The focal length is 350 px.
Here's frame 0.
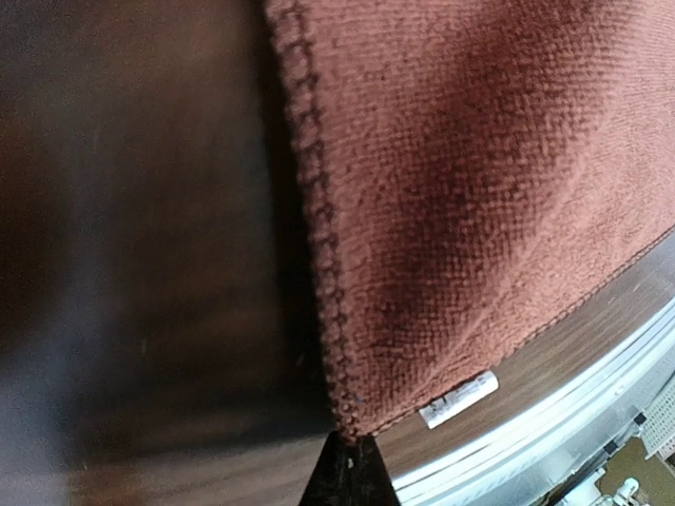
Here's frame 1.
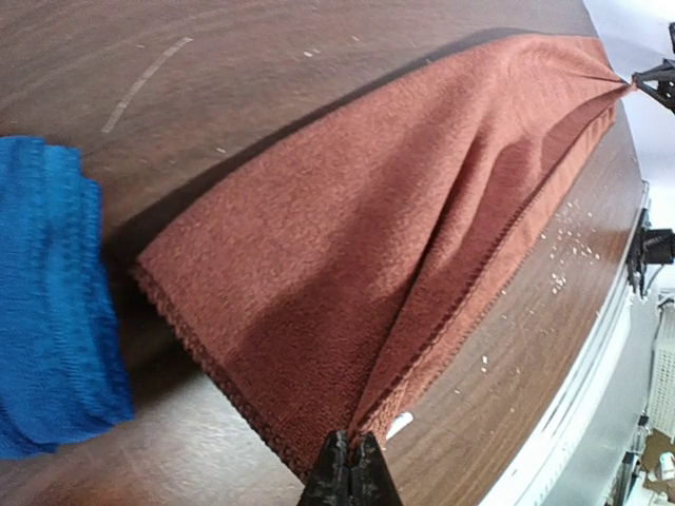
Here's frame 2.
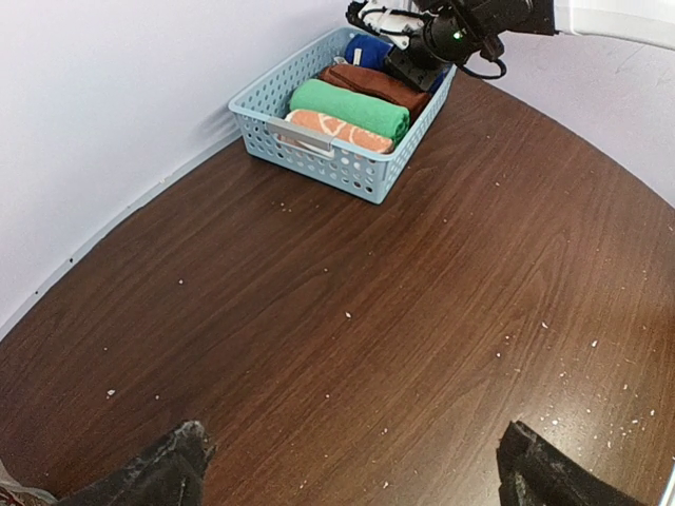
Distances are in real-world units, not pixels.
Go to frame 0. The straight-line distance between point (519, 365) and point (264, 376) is 0.099 meters.
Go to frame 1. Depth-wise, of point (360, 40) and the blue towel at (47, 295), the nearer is the blue towel at (47, 295).
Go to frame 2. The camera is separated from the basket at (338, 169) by 0.375 meters.
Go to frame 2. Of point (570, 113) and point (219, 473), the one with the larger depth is point (570, 113).
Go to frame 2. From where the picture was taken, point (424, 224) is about 0.389 meters away.
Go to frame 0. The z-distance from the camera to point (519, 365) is 0.124 meters.
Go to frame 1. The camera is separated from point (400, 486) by 0.186 meters.
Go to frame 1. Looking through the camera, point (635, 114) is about 0.491 meters away.
